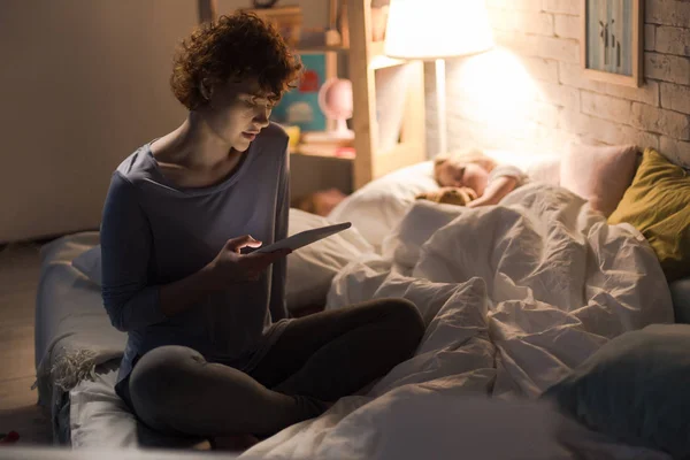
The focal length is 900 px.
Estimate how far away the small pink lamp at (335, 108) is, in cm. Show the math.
Edge pixels: (335, 77), (335, 137)
True size ≈ 22.7 cm
Size in pixels = 137 - 77 = 60 px
Depth = focal length × true size / size in pixels = 900 × 22.7 / 60 = 340.5 cm
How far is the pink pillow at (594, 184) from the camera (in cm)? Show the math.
Edge pixels: (559, 169), (636, 169)
True size ≈ 21.8 cm
Size in pixels = 636 - 559 = 77 px
Depth = focal length × true size / size in pixels = 900 × 21.8 / 77 = 254.8 cm
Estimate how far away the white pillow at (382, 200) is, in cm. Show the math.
Edge pixels: (431, 161), (362, 236)
True size ≈ 32.5 cm
Size in pixels = √((431 - 362)² + (236 - 161)²) = 102 px
Depth = focal length × true size / size in pixels = 900 × 32.5 / 102 = 286.8 cm
